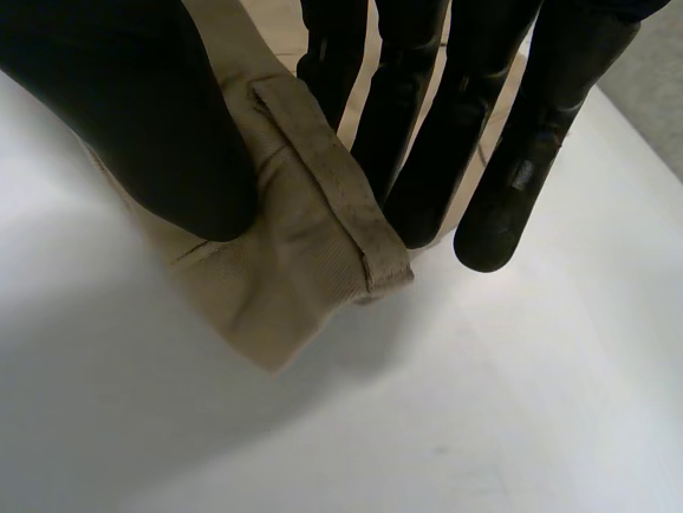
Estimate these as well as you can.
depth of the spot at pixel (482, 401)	173 mm
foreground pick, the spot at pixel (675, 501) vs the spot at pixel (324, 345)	The spot at pixel (324, 345)
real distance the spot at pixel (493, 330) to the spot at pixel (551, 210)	135 mm
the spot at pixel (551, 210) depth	298 mm
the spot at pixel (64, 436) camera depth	100 mm
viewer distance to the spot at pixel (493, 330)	199 mm
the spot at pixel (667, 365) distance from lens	267 mm
